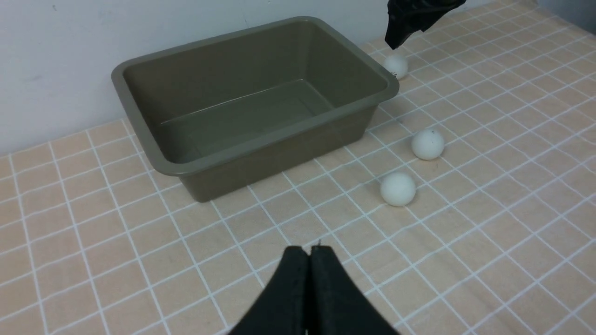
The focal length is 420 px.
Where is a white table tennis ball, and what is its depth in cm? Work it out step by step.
Position in the image: (398, 186)
Opposite edges: (380, 189), (415, 189)
Size in the image = 415 - 380 = 35 px
Actual size ≈ 3.9 cm
Depth = focal length · actual size / size in the image = 420 · 3.9 / 35 = 46.8 cm
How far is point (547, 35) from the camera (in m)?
0.833
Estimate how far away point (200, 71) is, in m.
0.584
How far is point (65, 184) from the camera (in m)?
0.519
